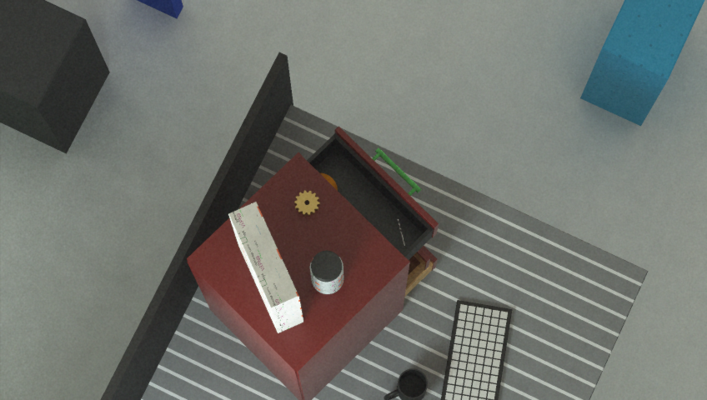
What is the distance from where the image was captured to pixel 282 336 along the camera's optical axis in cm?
361.9

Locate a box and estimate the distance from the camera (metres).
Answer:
(267,267), 3.342 metres

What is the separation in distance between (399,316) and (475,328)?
17.9 cm

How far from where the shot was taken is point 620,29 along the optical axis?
466.5 centimetres

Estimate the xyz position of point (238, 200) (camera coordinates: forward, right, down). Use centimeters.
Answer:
(424.9, -26.9, 0.1)

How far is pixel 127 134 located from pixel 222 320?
1070mm

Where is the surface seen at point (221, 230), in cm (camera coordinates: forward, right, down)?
(366.6, -26.7, 6.2)

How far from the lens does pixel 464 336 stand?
4205mm

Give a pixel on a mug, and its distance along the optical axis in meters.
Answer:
[409, 386], 4.192 meters

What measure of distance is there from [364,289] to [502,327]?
665mm

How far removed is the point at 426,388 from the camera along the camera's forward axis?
4.095 metres

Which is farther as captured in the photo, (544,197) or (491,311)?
(544,197)

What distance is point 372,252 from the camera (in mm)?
3656

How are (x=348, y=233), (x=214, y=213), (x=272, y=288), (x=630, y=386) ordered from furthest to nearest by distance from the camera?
(x=630, y=386), (x=214, y=213), (x=348, y=233), (x=272, y=288)

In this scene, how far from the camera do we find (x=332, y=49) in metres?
5.142

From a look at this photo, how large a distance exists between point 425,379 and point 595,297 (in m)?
0.461

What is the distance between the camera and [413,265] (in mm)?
4126

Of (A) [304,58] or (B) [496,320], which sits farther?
(A) [304,58]

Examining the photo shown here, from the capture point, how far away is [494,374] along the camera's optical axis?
418.5cm
